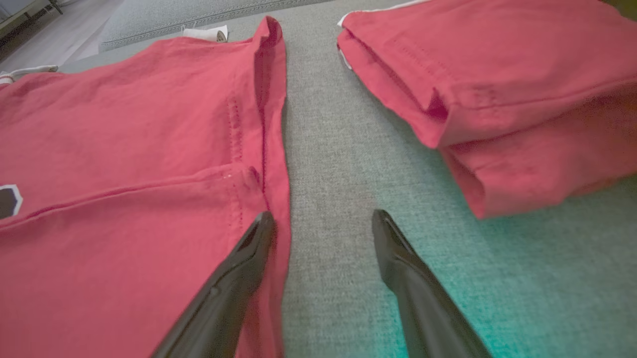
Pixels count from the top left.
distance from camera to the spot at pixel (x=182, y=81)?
163 mm
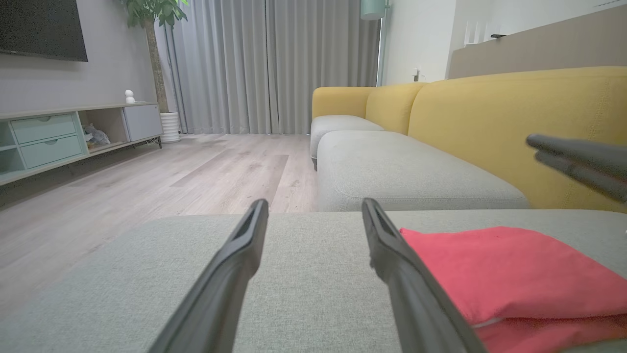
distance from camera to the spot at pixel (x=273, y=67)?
3336 mm
